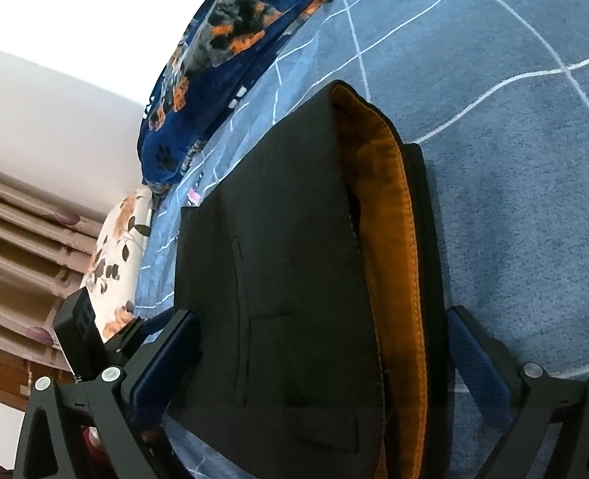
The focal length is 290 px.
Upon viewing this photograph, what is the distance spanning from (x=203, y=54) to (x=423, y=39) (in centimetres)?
37.7

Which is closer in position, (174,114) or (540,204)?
(540,204)

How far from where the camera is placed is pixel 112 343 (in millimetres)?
282

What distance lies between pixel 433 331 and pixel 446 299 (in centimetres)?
1.7

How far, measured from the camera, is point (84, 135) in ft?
2.370

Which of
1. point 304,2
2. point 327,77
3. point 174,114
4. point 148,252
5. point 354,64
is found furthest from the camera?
point 148,252

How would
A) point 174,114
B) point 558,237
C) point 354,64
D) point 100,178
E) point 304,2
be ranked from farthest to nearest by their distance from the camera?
1. point 100,178
2. point 174,114
3. point 304,2
4. point 354,64
5. point 558,237

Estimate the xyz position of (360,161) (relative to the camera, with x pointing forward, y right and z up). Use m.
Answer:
(0.126, 0.030, 0.036)

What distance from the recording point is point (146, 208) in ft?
2.777

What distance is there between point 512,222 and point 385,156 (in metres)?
0.063

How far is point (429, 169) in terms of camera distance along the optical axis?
12.8cm

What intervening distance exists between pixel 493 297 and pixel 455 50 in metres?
0.146

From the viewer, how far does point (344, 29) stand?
0.242 meters

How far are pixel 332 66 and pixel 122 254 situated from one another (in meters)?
0.839

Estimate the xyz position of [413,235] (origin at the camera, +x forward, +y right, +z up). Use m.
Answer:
(0.106, 0.047, 0.001)

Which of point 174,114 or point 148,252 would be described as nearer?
point 174,114

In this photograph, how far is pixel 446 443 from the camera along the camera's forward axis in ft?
0.267

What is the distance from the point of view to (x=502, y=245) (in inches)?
3.57

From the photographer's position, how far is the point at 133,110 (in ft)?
2.180

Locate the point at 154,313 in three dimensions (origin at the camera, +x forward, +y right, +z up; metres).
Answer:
(0.515, -0.284, -0.150)

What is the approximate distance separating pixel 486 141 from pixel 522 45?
6.9 centimetres

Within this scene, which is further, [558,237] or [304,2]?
[304,2]

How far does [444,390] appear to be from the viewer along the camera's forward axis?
9.0 centimetres
